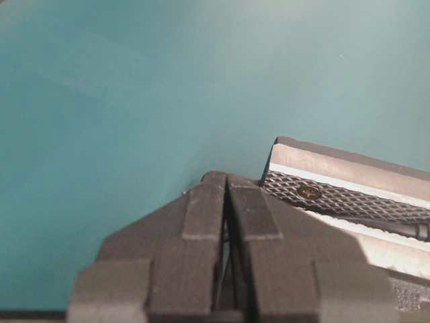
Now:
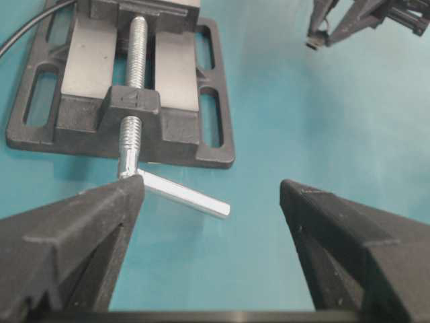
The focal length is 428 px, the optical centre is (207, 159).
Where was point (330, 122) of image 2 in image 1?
out of view
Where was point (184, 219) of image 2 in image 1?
out of view
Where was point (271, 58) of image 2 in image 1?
out of view
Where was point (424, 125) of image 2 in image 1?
out of view
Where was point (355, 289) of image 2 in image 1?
on the gripper
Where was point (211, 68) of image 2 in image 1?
out of view
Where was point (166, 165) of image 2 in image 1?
out of view
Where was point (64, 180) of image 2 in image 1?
out of view
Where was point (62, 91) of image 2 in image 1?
out of view
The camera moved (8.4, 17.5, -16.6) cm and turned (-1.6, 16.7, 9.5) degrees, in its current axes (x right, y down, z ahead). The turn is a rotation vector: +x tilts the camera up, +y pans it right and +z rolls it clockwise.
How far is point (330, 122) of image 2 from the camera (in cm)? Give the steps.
In image 1: out of view, so can't triangulate
Estimated depth: about 38.9 cm
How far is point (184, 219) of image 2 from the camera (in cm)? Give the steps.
In image 1: out of view, so can't triangulate
Estimated depth: about 28.8 cm
